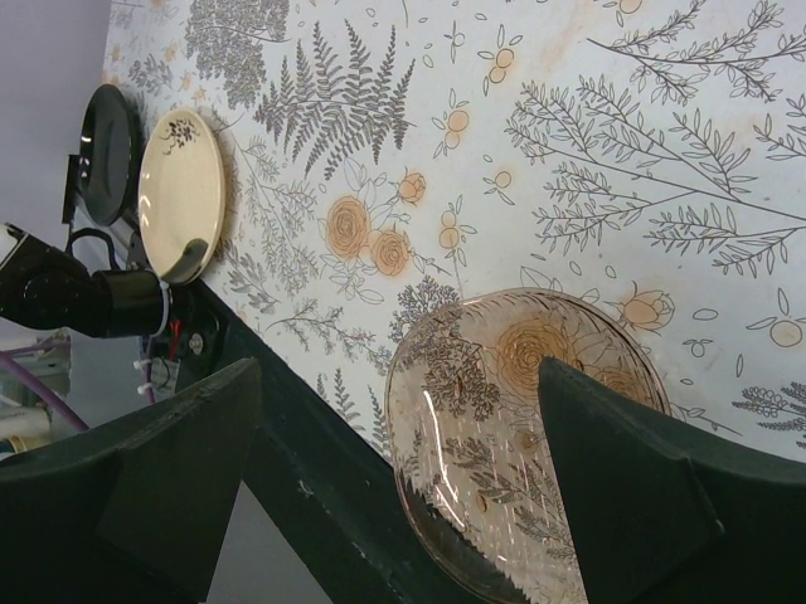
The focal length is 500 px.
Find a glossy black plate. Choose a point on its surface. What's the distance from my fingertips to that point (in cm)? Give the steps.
Where the fingertips would meet: at (398, 371), depth ≈ 14.9 cm
Glossy black plate: at (110, 154), depth ≈ 52.6 cm
Forward = object depth − fingertip depth = 52.6 − 14.9 = 37.7 cm
Right of the fingertips ≈ -31.3 cm
Down from the fingertips ≈ -18.4 cm
Straight-line distance = √(forward² + right² + down²) = √(37.7² + (-31.3)² + (-18.4)²) = 52.3 cm
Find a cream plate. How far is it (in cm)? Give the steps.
Location: (180, 195)
Edge pixels: (181, 108), (181, 283)
Size in pixels = 283 − 108 = 175 px
True size ≈ 14.9 cm
Depth = focal length × true size ÷ size in pixels = 500 × 14.9 ÷ 175 = 42.6 cm
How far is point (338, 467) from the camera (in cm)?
33.1
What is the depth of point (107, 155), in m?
0.53
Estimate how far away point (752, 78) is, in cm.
17.6
